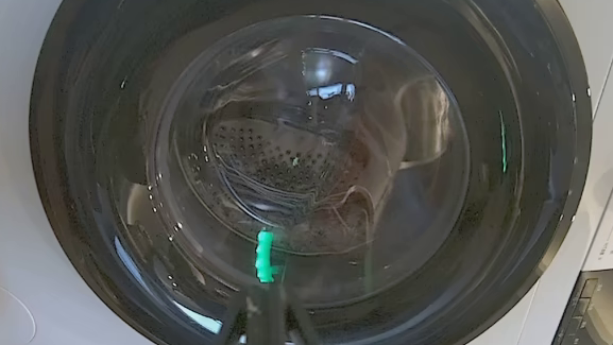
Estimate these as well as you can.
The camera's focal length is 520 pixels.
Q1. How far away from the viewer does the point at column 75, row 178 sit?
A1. Around 46.0 centimeters.

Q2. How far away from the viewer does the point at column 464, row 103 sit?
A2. Around 43.5 centimeters.

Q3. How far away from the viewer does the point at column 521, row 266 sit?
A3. Around 47.5 centimeters.

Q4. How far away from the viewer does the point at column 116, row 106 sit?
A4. Around 44.4 centimeters.

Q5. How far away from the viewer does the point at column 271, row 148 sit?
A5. Around 49.5 centimeters.

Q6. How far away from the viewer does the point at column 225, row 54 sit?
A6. Around 45.3 centimeters.

